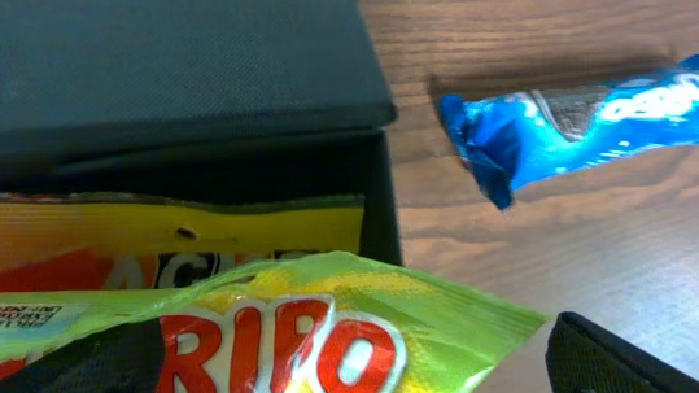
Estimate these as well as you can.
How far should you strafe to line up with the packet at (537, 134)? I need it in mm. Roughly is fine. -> 81 millimeters to the right
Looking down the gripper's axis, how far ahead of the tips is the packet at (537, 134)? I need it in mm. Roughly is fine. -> 102 millimeters
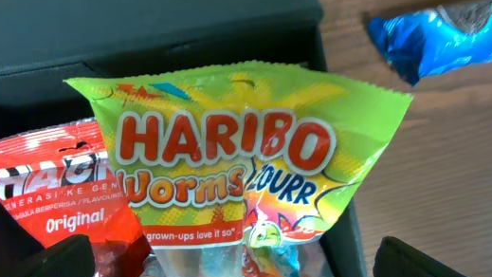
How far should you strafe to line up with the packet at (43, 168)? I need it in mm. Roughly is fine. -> 103 millimeters to the left
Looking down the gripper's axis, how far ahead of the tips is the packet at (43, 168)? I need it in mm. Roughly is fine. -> 73 millimeters
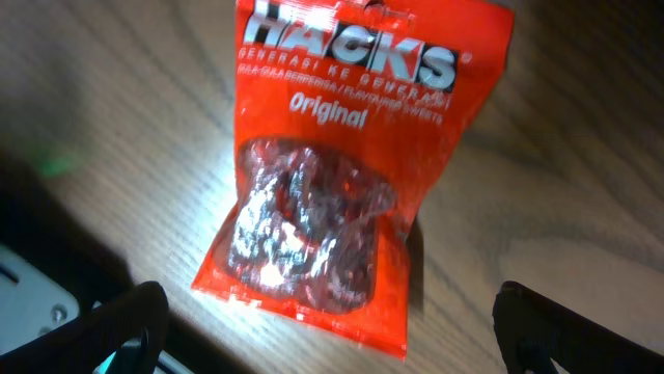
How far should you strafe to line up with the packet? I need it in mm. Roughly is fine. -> 15 millimeters to the right
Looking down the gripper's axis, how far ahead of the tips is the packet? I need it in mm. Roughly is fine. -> 65 millimeters
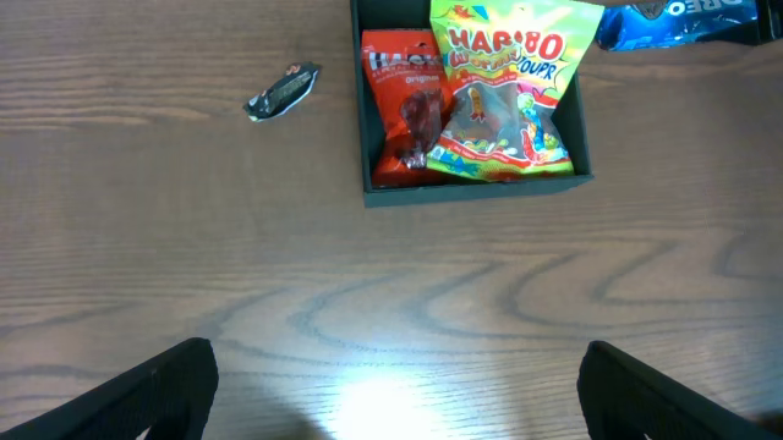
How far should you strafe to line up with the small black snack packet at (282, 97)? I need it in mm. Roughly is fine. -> 112 millimeters to the left
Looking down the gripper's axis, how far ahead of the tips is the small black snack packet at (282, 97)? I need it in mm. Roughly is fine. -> 339 millimeters
